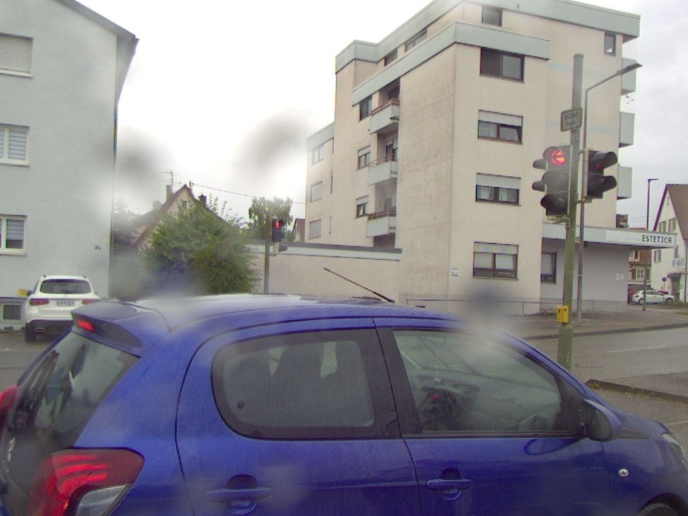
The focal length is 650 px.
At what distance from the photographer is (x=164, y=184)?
67.5 m

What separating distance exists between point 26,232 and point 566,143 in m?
16.6

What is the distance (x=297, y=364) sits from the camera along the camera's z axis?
3118 mm

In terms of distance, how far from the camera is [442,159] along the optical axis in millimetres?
30427

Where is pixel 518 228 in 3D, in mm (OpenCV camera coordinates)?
(8055, -1302, 31437)

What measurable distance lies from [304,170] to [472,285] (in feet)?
82.3

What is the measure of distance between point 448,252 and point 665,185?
56.0 m

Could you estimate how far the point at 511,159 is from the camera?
31.3 m

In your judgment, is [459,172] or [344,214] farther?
[344,214]

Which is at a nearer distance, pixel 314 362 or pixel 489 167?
pixel 314 362

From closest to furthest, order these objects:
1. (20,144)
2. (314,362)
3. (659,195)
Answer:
(314,362)
(20,144)
(659,195)

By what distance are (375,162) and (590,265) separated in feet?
40.5

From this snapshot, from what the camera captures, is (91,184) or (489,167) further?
(489,167)

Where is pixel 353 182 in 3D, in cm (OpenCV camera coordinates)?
(50, -422, 3905)

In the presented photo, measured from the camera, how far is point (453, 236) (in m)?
30.0

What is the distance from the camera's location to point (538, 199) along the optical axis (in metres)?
8.17

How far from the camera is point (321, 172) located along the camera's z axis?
1935 inches

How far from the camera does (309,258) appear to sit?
20.0 metres

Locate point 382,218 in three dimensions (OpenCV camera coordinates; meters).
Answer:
(1.92, -1.95, 34.52)

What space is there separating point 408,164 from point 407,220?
2.70 meters

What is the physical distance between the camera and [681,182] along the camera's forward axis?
7620 cm

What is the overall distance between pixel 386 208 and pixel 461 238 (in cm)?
560

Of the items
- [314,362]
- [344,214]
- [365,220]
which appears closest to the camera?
[314,362]
